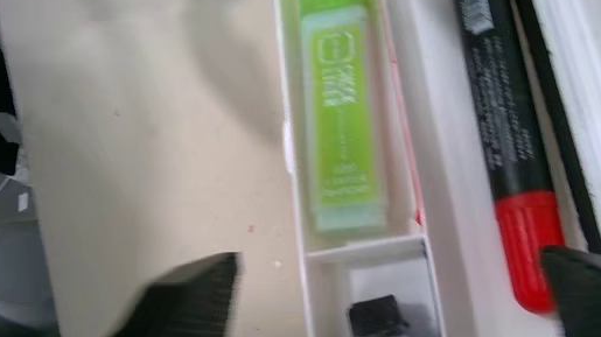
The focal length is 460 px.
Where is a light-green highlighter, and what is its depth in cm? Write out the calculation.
Pixel: (335, 97)
Endpoints: (303, 93), (368, 88)
Size in the image = sqrt((368 - 303)^2 + (93 - 88)^2) = 65 px
Actual size: about 2.3 cm
Depth = focal length * actual size / size in the image = 460 * 2.3 / 65 = 16.3 cm
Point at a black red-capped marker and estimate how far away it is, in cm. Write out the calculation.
Pixel: (504, 121)
Endpoints: (479, 135), (539, 123)
Size in the image = sqrt((539 - 479)^2 + (135 - 123)^2) = 61 px
Actual size: about 1.8 cm
Depth = focal length * actual size / size in the image = 460 * 1.8 / 61 = 13.6 cm
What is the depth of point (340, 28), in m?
0.162
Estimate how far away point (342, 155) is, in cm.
15.0
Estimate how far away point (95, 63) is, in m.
0.207
